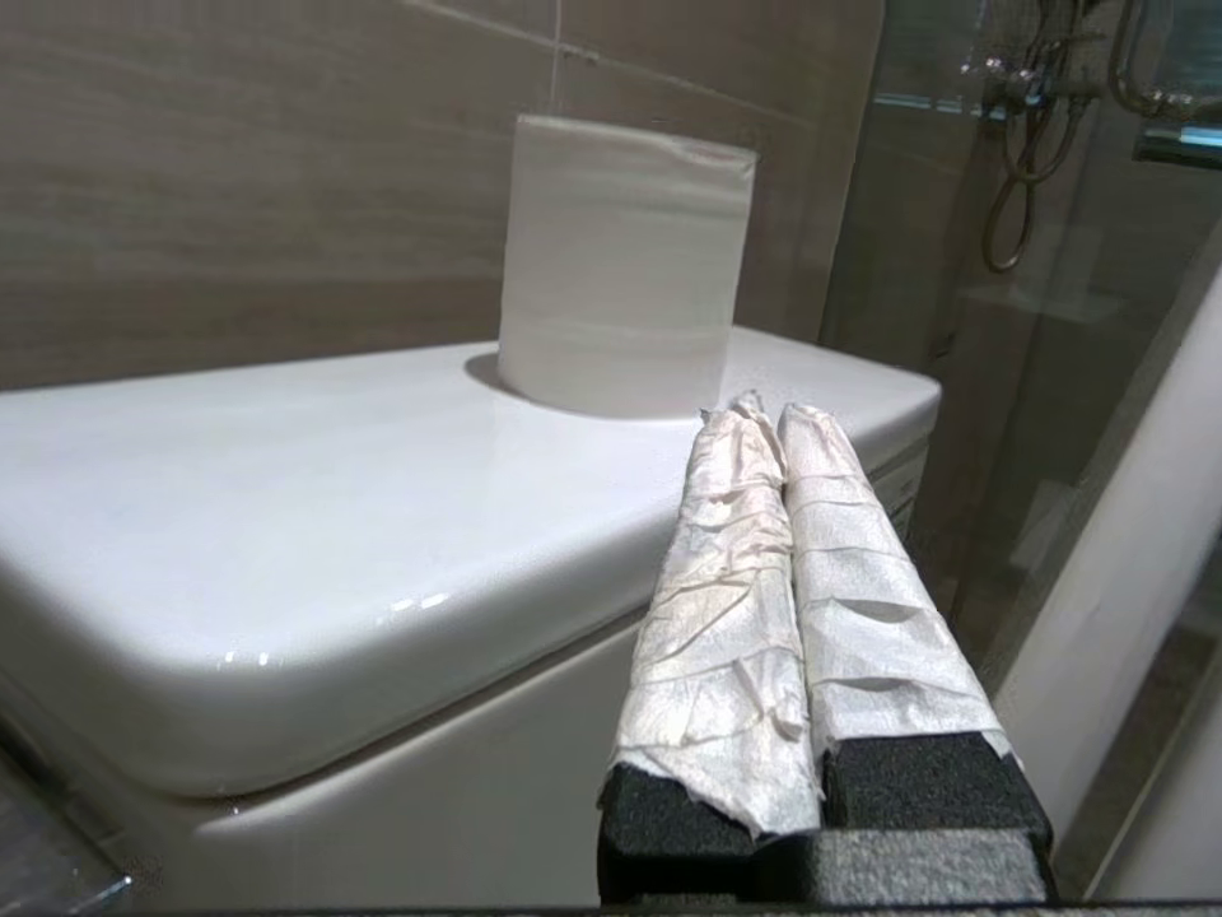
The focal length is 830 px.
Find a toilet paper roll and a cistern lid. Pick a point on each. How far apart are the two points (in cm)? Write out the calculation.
Toilet paper roll: at (621, 263), depth ≈ 28.6 cm
Cistern lid: at (322, 510), depth ≈ 19.0 cm
Difference in the image plane ≈ 10.0 cm
Depth difference = 28.6 - 19.0 = 9.6 cm
Straight-line distance = √(difference in the image plane² + depth difference²) = √(10.0² + 9.6²) = 13.9 cm
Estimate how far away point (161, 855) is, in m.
0.141
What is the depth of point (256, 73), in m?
0.329
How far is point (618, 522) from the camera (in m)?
0.218
